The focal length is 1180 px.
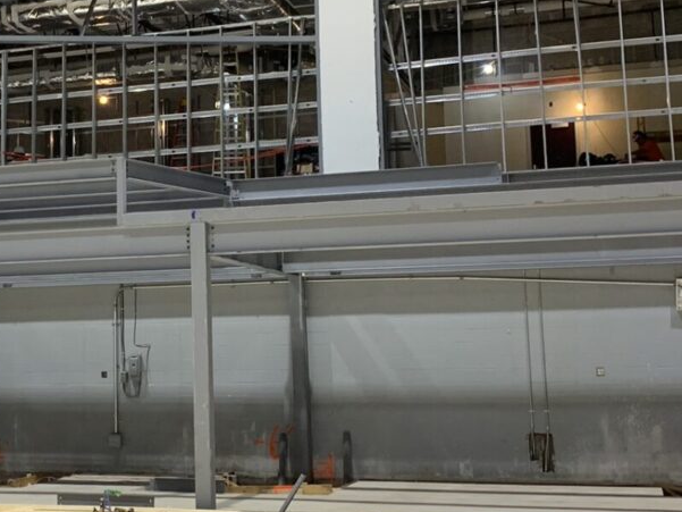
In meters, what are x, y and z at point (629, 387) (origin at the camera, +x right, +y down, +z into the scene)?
(3.44, 1.58, 15.15)

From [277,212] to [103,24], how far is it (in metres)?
8.79

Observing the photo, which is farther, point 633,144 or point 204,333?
point 633,144

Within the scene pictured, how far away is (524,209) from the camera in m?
12.2

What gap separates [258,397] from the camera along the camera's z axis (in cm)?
1631

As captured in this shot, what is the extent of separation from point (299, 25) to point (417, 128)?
4.11 meters

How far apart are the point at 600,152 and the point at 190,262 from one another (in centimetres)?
1089

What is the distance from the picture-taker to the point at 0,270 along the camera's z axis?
15.5 meters

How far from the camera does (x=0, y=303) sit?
1737 cm

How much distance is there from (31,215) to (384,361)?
5.09 m

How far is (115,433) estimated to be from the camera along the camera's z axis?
55.0 ft

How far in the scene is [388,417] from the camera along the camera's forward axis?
621 inches

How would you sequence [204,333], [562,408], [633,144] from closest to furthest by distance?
[204,333] < [562,408] < [633,144]

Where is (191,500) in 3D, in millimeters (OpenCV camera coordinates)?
(-1628, 2634, 12843)

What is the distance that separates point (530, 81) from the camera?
21467 mm

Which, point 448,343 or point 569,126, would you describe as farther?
point 569,126

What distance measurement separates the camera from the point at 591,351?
15.3 m

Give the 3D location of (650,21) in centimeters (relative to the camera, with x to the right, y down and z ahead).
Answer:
(569, -440, 2291)

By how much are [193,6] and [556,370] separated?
8.12 metres

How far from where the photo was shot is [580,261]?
13.4 meters

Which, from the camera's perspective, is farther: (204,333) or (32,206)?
(32,206)

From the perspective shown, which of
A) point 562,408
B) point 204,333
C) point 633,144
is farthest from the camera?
point 633,144

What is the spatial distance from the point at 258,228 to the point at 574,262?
11.4 feet
